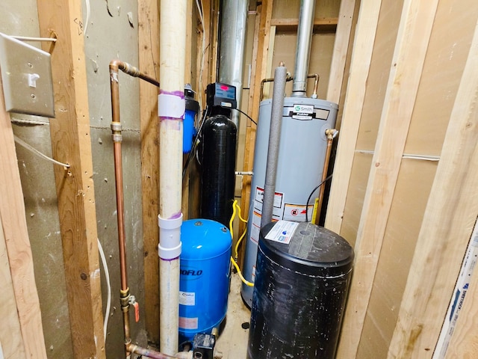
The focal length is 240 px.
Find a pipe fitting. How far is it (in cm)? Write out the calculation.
Pixel: (169, 237)
Endpoints: (168, 259), (170, 218)
Size in pixels = sqrt((170 - 168)^2 + (259 - 218)^2) = 41 px
True size: about 17.6 cm
Distance from the camera = focal length * true size / size in pixels = 240 * 17.6 / 41 = 103.0 cm
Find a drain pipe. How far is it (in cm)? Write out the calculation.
Pixel: (274, 143)
Endpoints: (264, 225), (281, 62)
Size in pixels = sqrt((281 - 264)^2 + (225 - 62)^2) = 164 px
True size: about 92.6 cm
Distance from the camera = focal length * true size / size in pixels = 240 * 92.6 / 164 = 135.5 cm
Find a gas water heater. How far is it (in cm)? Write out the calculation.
Pixel: (289, 167)
Endpoints: (244, 301), (311, 99)
Size in pixels = sqrt((311 - 244)^2 + (301 - 99)^2) = 213 px
True size: about 126.8 cm
Distance from the camera = focal length * true size / size in pixels = 240 * 126.8 / 213 = 142.9 cm
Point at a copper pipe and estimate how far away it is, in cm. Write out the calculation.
Pixel: (325, 170)
Endpoints: (317, 224), (331, 129)
Size in pixels = sqrt((331 - 317)^2 + (224 - 129)^2) = 96 px
True size: about 55.8 cm
Distance from the camera = focal length * true size / size in pixels = 240 * 55.8 / 96 = 139.5 cm
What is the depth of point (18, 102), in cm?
56.9
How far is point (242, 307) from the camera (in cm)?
171.2
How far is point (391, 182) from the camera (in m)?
0.919
